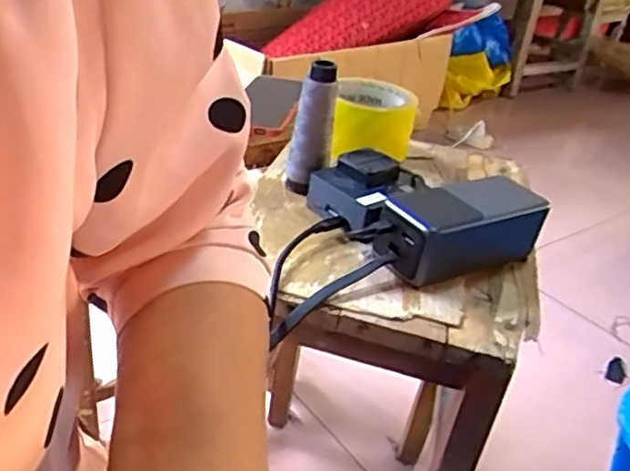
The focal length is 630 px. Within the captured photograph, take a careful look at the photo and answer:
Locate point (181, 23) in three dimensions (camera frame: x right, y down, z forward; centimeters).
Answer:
(-4.2, -6.7, 19.2)

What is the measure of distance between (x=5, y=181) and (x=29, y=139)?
11 millimetres

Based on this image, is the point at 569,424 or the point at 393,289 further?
the point at 569,424

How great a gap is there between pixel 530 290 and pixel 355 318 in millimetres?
141

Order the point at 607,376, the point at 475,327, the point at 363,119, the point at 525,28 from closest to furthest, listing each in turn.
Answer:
the point at 475,327, the point at 363,119, the point at 607,376, the point at 525,28

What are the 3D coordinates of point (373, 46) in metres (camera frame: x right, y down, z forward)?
(0.161, -0.535, 1.800)

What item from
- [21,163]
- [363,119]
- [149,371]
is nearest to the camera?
[21,163]

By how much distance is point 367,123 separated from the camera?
0.62m

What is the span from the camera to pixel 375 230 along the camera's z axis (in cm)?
44.9

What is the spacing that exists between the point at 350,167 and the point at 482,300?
148mm

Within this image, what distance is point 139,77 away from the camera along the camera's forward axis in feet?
0.60

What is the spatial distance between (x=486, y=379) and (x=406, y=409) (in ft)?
1.55

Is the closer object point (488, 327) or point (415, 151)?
point (488, 327)

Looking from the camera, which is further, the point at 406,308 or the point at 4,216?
the point at 406,308

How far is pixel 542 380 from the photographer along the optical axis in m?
1.14

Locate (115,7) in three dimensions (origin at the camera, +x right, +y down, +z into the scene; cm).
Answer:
(-5.6, -6.4, 16.9)

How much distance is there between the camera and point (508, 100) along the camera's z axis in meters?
2.37

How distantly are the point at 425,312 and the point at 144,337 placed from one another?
0.756 ft

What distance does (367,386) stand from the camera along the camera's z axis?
2.997 feet

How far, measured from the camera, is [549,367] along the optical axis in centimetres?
112.8

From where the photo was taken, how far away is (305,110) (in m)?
0.53

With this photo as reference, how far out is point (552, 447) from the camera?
111.2 cm

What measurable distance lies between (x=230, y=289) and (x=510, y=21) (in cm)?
254.5
